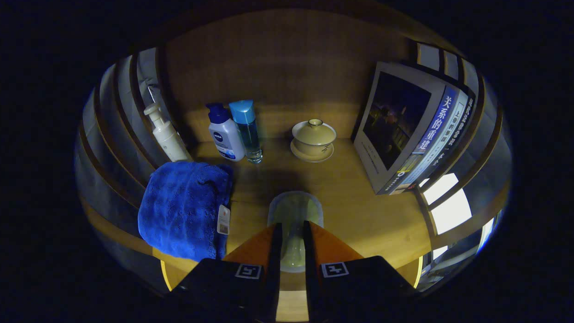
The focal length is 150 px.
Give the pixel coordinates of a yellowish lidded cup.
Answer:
[313,138]

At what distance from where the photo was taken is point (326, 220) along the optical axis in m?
0.213

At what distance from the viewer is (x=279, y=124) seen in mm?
335

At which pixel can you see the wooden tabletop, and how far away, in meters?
[362,211], 0.219 meters

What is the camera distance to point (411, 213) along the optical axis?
0.197 m

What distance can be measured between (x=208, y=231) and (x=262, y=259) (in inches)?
4.74

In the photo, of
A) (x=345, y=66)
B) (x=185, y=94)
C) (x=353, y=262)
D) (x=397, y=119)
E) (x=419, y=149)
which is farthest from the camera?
(x=185, y=94)

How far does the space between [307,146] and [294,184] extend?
8.3 centimetres

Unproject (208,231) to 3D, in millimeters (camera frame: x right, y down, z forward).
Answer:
(-102, 102, 155)

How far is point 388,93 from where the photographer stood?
0.185m

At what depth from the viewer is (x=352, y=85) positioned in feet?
0.813

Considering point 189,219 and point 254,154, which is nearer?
point 189,219

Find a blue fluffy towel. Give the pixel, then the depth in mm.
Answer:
[183,208], 165 mm

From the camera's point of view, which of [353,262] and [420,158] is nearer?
[353,262]

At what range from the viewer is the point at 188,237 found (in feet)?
0.452

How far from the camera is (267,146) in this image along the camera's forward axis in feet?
1.136

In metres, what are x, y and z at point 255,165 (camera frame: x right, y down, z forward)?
(-0.065, 0.008, 0.305)

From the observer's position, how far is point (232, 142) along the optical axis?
0.265 metres

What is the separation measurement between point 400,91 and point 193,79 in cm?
38.2

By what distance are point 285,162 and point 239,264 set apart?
0.254m
